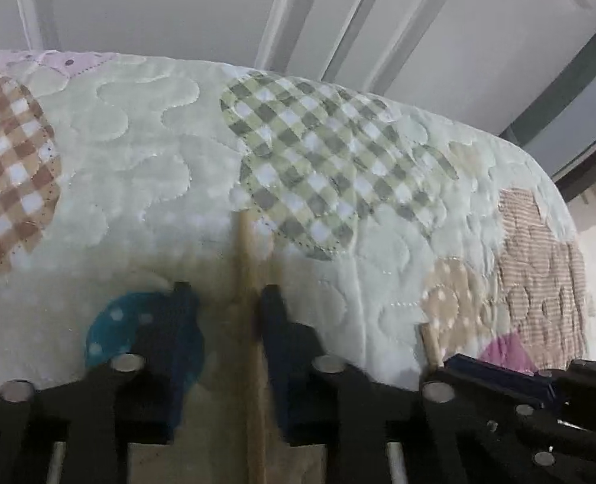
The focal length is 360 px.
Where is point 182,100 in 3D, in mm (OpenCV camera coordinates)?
(-50, -63, 149)

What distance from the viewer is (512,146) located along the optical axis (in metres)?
0.24

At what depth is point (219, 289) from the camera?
12.6 cm

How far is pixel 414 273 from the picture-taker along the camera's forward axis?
0.16m

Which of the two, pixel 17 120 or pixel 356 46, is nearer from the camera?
pixel 17 120

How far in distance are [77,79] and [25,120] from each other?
0.107ft

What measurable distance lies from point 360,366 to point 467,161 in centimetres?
14.2

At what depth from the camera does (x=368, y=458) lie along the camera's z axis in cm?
6.0

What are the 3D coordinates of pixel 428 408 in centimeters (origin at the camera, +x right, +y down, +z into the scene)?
(3.1, 3.8, 7.3)

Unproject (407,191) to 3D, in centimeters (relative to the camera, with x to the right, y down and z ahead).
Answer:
(5.5, -2.4, 17.4)

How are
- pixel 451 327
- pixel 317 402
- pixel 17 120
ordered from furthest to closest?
1. pixel 451 327
2. pixel 17 120
3. pixel 317 402

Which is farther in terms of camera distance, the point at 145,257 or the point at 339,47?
the point at 339,47

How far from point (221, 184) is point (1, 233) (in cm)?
9.0

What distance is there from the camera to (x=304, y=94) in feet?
0.57

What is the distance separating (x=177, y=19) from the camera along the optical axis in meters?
0.32

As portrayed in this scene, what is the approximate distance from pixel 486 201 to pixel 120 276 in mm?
196

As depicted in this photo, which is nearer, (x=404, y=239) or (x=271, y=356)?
(x=271, y=356)

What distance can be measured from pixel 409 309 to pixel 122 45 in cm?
39.4

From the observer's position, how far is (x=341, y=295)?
142 mm

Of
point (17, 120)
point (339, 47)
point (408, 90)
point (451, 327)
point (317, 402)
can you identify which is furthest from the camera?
point (408, 90)

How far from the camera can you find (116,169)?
12.7cm

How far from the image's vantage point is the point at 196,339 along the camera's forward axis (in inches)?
4.57

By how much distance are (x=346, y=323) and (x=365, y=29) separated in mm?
382
